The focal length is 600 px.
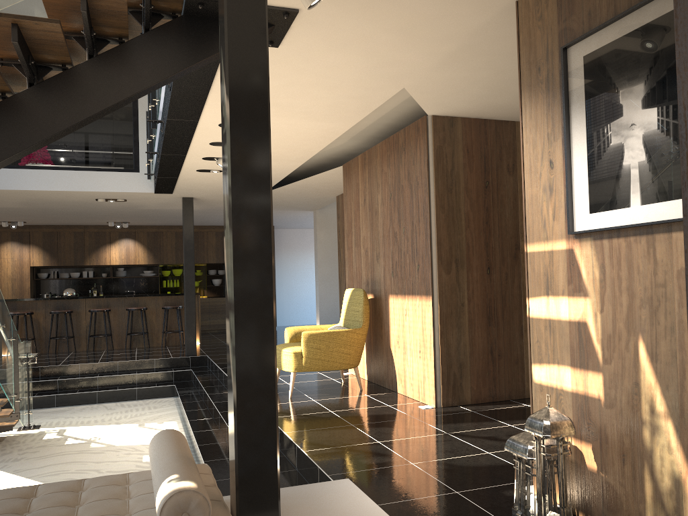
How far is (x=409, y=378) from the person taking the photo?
19.5 feet

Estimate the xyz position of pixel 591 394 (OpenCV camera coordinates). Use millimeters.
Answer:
(1159, 599, 2790)

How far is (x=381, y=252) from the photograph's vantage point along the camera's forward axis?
21.5ft

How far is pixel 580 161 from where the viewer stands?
2.80 meters

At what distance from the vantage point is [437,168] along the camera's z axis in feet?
18.1

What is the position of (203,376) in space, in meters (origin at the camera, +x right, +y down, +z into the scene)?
(-2.10, 1.65, 8.90)

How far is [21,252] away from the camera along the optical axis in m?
13.7

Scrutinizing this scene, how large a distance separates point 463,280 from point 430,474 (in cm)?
234

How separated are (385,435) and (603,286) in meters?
2.35

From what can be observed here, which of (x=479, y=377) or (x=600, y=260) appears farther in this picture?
(x=479, y=377)

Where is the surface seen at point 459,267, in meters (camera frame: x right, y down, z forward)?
(1.07, 0.01, 5.55)

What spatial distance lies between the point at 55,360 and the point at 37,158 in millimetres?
29787

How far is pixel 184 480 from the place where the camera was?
212cm

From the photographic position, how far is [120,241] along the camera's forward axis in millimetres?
14370

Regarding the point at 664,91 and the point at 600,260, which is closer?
the point at 664,91

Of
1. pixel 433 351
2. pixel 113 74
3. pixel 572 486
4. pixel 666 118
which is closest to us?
pixel 666 118

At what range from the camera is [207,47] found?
3.33 metres

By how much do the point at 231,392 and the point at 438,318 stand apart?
332 cm

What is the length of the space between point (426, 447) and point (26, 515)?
260cm

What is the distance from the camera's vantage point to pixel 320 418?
202 inches

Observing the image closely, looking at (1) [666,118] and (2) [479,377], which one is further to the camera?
(2) [479,377]

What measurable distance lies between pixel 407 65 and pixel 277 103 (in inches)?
50.4

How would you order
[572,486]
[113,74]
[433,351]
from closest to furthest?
[572,486], [113,74], [433,351]
